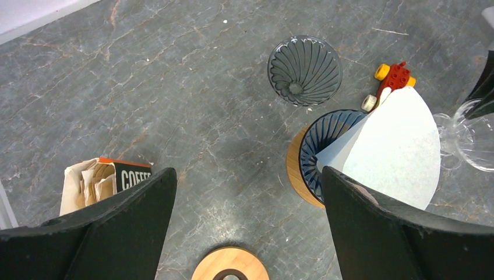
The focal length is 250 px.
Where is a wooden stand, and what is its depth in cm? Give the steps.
Location: (230, 261)
Edges: (199, 263), (261, 263)
Apparent span = 261 - 199 = 62 px
True span ≈ 9.4 cm
Depth = focal length * true span / apparent span = 250 * 9.4 / 62 = 37.9 cm
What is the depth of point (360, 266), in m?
0.097
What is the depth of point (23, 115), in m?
0.432
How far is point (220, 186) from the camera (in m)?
0.419
